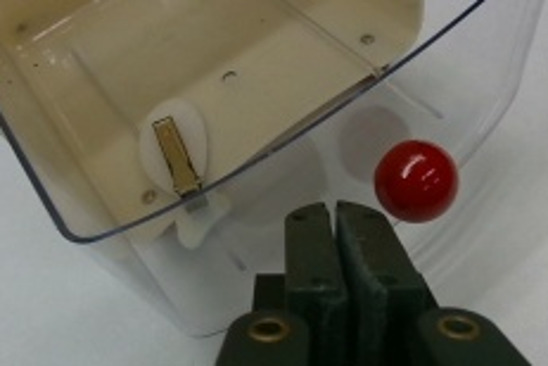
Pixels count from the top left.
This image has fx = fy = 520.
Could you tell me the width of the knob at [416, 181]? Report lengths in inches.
Roughly 0.6 in.
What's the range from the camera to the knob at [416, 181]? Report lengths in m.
Roughly 0.091 m.
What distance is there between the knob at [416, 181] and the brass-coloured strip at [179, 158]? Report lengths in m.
Roughly 0.102 m.
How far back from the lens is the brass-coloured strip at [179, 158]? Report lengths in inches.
Roughly 6.8 in.
